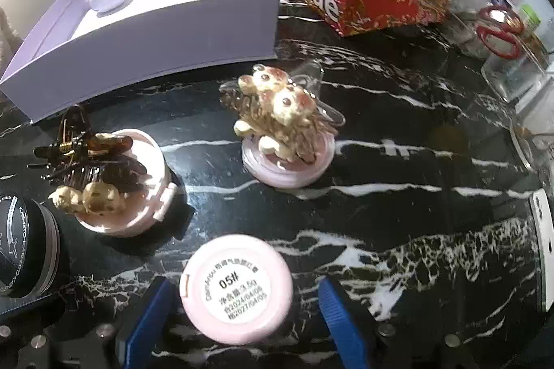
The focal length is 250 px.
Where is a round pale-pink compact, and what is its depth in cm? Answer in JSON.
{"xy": [236, 283], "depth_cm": 10.0}
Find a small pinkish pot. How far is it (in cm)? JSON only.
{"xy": [279, 173], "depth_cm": 12.7}
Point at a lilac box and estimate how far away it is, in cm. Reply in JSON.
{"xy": [79, 52], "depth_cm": 11.4}
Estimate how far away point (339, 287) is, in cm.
10.1
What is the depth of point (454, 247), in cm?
12.5
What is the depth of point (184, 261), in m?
0.12
